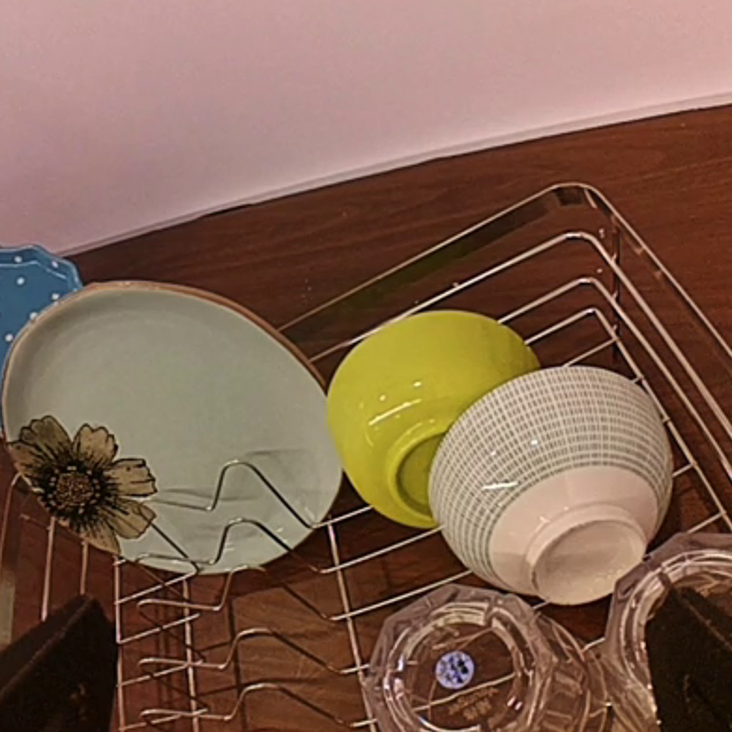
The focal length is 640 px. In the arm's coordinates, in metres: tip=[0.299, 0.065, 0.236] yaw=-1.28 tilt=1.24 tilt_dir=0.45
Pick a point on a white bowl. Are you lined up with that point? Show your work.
White bowl: at (555, 472)
Spot straight below the gripper: (539, 714)
Gap right in the picture ≈ 0.017 m
Gap up in the picture ≈ 0.087 m
Picture right, in the arm's axes = (cos(yaw), sin(yaw)) = (cos(-1.28), sin(-1.28)) = (0.287, -0.958)
Picture up, in the arm's axes = (-sin(yaw), cos(yaw)) = (0.958, 0.287)
Move = gap right * picture right + gap up * picture up = 0.017 * (0.287, -0.958) + 0.087 * (0.958, 0.287) = (0.088, 0.009) m
Goal = tip + move = (0.299, 0.065) + (0.088, 0.009) = (0.387, 0.074) m
Length of the move = sqrt(0.088^2 + 0.009^2) = 0.088 m
Lined up (within 0.02 m)? 0.088 >= 0.02, so no
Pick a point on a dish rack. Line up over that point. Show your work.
Dish rack: at (246, 659)
Spot straight below the gripper: (539, 714)
Gap right in the picture ≈ -0.195 m
Gap up in the picture ≈ 0.061 m
Picture right, in the arm's axes = (cos(yaw), sin(yaw)) = (cos(-1.28), sin(-1.28)) = (0.287, -0.958)
Picture up, in the arm's axes = (-sin(yaw), cos(yaw)) = (0.958, 0.287)
Move = gap right * picture right + gap up * picture up = -0.195 * (0.287, -0.958) + 0.061 * (0.958, 0.287) = (0.002, 0.204) m
Goal = tip + move = (0.299, 0.065) + (0.002, 0.204) = (0.301, 0.269) m
Length of the move = sqrt(0.002^2 + 0.204^2) = 0.204 m
Lined up before moving (within 0.02 m)? 0.204 >= 0.02, so no
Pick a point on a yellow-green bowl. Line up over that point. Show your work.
Yellow-green bowl: at (412, 375)
Spot straight below the gripper: (539, 714)
Gap right in the picture ≈ -0.035 m
Gap up in the picture ≈ 0.147 m
Picture right, in the arm's axes = (cos(yaw), sin(yaw)) = (cos(-1.28), sin(-1.28)) = (0.287, -0.958)
Picture up, in the arm's axes = (-sin(yaw), cos(yaw)) = (0.958, 0.287)
Move = gap right * picture right + gap up * picture up = -0.035 * (0.287, -0.958) + 0.147 * (0.958, 0.287) = (0.131, 0.076) m
Goal = tip + move = (0.299, 0.065) + (0.131, 0.076) = (0.430, 0.141) m
Length of the move = sqrt(0.131^2 + 0.076^2) = 0.151 m
Lined up before moving (within 0.02 m)? 0.151 >= 0.02, so no
